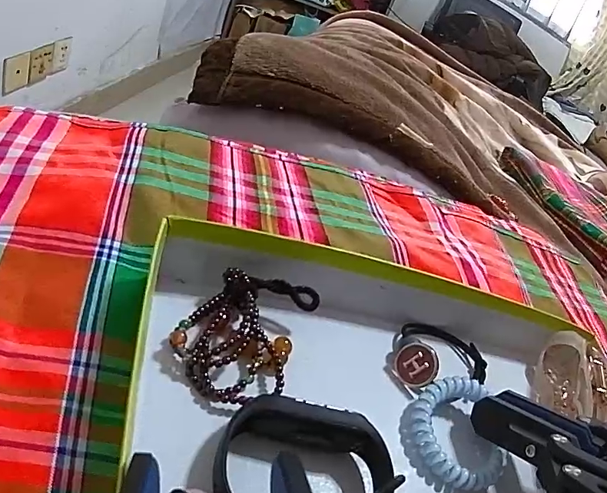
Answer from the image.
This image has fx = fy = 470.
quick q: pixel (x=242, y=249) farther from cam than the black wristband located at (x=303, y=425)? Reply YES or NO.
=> YES.
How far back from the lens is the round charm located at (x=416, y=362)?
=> 21.0 cm.
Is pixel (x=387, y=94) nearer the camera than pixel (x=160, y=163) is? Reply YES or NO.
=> NO.
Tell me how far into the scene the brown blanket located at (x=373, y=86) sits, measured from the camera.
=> 50.7 cm.
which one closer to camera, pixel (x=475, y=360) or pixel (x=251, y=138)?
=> Pixel (x=475, y=360).
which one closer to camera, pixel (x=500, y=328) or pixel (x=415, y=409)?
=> Pixel (x=415, y=409).
